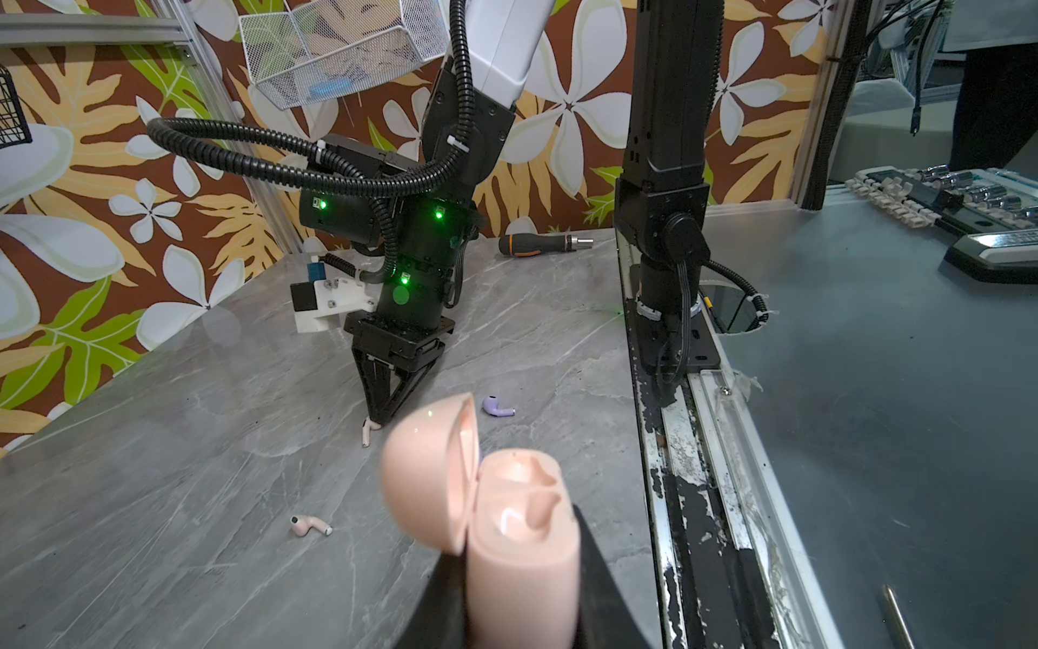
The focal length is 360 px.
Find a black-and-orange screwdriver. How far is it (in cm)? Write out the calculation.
Location: (524, 244)
Endpoints: (499, 244), (592, 244)
Span in the image = 592 - 499 = 93 px
Physical span ≈ 15.3 cm
Depth = focal length · physical span / span in the image = 360 · 15.3 / 93 = 59.2 cm
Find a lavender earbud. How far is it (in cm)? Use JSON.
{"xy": [492, 409], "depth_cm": 35.3}
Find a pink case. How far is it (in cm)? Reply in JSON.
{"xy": [510, 571], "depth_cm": 5.9}
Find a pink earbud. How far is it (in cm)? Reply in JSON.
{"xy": [300, 521], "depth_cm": 29.0}
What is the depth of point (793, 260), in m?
0.48
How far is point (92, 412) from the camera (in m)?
0.46
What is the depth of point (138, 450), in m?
0.39
